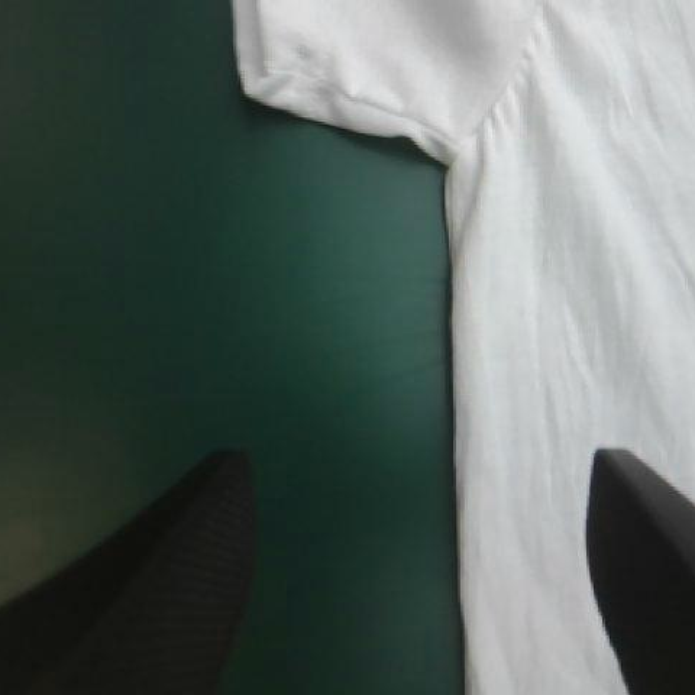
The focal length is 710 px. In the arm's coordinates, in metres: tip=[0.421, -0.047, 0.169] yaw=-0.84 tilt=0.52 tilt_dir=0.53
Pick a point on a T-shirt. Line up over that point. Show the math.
T-shirt: pixel (659, 288)
Going straight down, the gripper lands at: (397, 468)
Offset right in the image ≈ 0.073 m
Offset up in the image ≈ 0.046 m
Image right, in the arm's axes = (cos(yaw), sin(yaw)) = (cos(-0.84), sin(-0.84)) = (0.667, -0.745)
Image up, in the arm's axes = (-sin(yaw), cos(yaw)) = (0.745, 0.667)
Move = offset right · image right + offset up · image up = 0.073 · (0.667, -0.745) + 0.046 · (0.745, 0.667) = (0.083, -0.024) m
New position = tip + move = (0.421, -0.047) + (0.083, -0.024) = (0.504, -0.071) m
Length of the move = √(0.083² + (-0.024)²) = 0.086 m
Already lined up (within 0.02 m)? 0.086 ≥ 0.02, so no
